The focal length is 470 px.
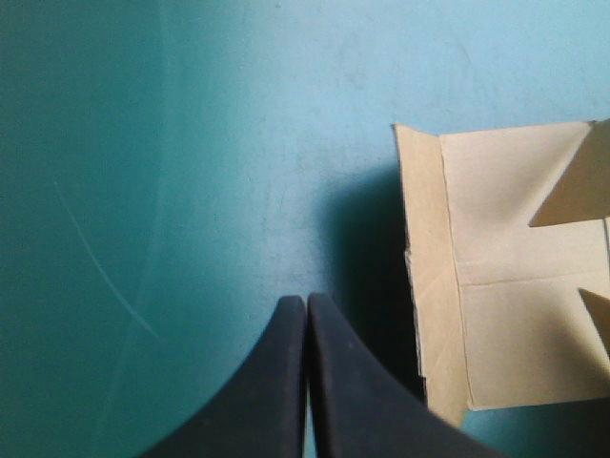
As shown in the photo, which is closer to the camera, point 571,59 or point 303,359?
point 303,359

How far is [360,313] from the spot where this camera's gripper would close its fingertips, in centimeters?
20.0

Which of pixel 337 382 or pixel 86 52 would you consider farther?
pixel 86 52

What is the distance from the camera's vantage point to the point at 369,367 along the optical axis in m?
0.082

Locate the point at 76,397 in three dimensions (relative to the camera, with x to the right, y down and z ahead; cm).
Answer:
(-13.0, 11.1, 27.7)

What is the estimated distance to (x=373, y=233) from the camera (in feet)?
1.057

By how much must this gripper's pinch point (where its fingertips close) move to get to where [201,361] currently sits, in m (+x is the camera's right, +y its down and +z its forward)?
(-0.063, 0.064, 0.171)

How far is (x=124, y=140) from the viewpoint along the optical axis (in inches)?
11.99

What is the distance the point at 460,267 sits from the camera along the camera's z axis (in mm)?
322

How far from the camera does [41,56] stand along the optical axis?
0.304m

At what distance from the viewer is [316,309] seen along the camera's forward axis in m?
0.106

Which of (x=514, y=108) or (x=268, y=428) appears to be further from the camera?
(x=514, y=108)

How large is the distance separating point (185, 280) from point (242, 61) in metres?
0.153

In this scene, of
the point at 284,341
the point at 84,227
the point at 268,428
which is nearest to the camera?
the point at 268,428

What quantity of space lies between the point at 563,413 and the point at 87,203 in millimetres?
342

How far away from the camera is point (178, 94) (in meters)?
0.315

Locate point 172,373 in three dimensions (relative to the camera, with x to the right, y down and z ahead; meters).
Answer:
(-0.078, 0.102, 0.287)

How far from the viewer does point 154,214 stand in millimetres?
300

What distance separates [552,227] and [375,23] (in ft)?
0.634

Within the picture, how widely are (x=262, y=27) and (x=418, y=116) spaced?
128 millimetres

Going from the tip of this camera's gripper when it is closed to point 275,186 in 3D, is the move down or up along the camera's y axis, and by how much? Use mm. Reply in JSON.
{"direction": "up", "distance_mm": 44}

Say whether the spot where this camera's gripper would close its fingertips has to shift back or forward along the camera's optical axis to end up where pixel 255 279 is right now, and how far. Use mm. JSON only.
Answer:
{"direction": "forward", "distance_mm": 184}

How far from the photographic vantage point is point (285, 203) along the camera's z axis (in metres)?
0.315

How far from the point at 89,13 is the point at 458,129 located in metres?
0.266

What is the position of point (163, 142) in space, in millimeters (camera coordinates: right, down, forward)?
(-90, -41, 308)

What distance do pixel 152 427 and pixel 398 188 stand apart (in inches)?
8.56

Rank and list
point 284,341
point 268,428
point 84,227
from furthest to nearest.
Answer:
point 84,227 → point 284,341 → point 268,428
